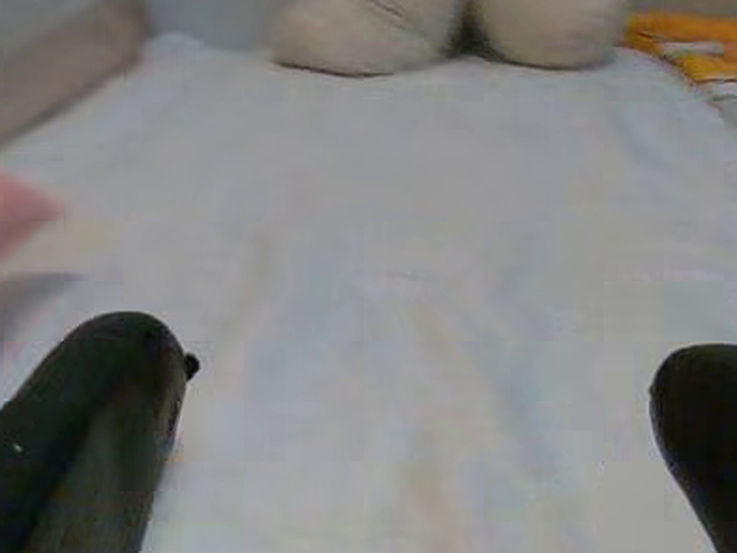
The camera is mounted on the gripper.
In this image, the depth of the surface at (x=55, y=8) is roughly 0.94 m.
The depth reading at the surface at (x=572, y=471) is 0.36 m.
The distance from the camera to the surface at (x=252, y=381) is 0.42 m.
